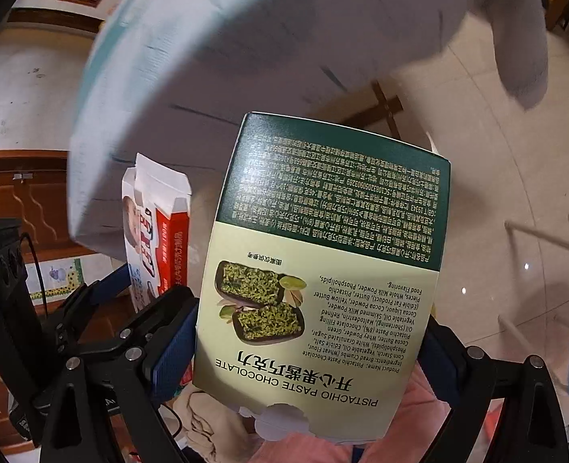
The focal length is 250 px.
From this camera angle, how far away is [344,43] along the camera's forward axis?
0.14m

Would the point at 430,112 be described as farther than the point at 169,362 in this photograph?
Yes

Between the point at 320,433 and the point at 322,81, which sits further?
the point at 322,81

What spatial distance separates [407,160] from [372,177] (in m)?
0.02

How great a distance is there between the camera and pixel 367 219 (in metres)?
0.08

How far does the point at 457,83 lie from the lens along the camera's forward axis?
0.50 meters

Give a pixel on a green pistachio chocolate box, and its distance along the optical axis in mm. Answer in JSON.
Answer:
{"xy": [325, 273], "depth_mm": 84}

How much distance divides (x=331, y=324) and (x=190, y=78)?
174mm

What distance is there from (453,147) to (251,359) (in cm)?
70.8

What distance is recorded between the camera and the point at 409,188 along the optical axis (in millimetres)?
83

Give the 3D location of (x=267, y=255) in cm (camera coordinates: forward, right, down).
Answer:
(8.8, -0.6, 0.8)

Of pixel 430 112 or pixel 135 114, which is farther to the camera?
pixel 430 112

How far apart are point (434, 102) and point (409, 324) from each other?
73.1 centimetres

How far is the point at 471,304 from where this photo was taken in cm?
51.9

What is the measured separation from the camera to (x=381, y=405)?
0.245ft

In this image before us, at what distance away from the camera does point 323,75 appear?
0.575 feet

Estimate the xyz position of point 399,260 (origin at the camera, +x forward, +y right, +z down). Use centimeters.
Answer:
(8.1, 4.0, 1.0)

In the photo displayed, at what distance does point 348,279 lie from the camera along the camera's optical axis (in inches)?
3.25
